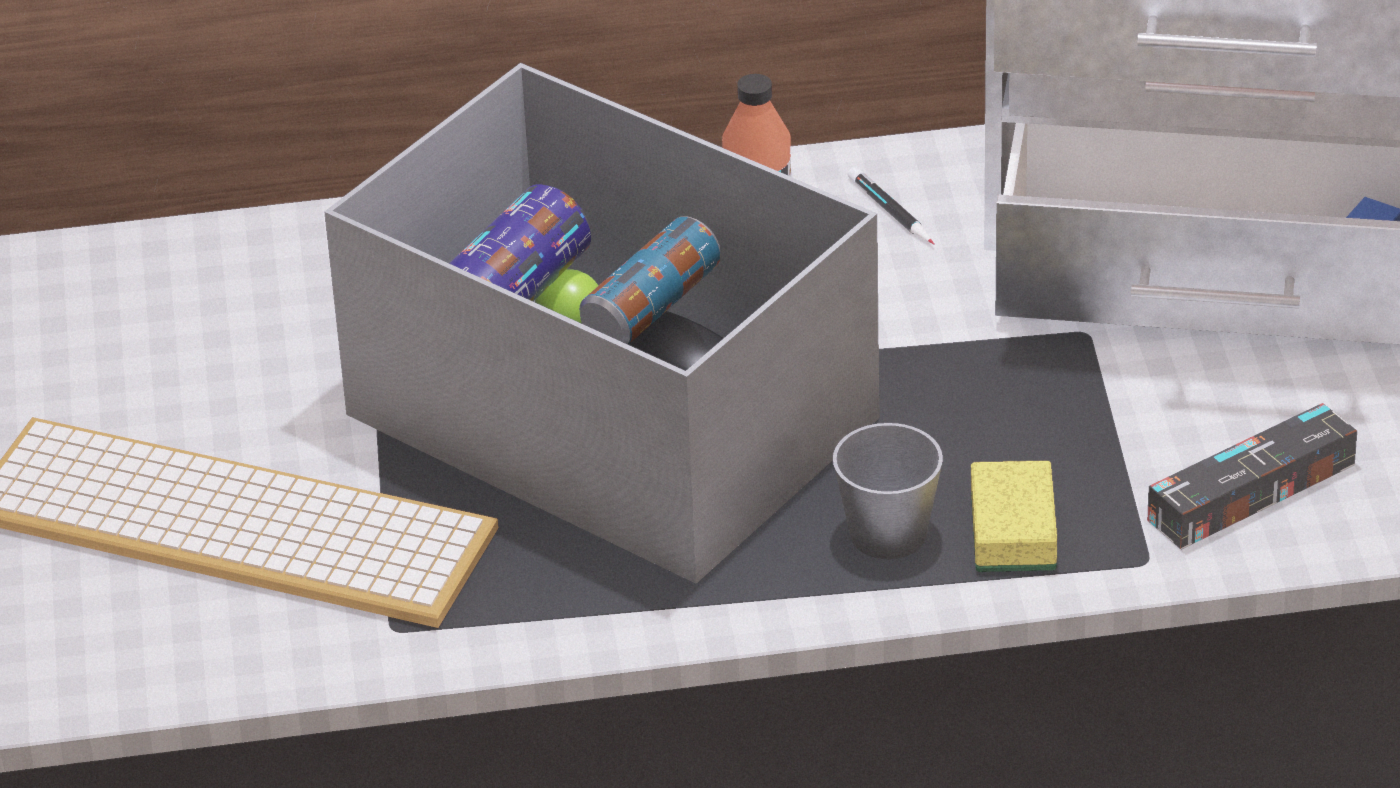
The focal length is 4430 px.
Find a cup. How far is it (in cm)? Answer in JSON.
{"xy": [888, 487], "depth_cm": 369.6}
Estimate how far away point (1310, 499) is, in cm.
370.5
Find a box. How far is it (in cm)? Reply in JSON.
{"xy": [1251, 475], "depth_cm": 367.1}
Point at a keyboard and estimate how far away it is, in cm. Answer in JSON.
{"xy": [240, 521], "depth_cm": 370.1}
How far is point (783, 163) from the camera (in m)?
3.893
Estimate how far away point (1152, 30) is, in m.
3.599
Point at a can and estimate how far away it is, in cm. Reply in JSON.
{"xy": [651, 280], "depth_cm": 368.0}
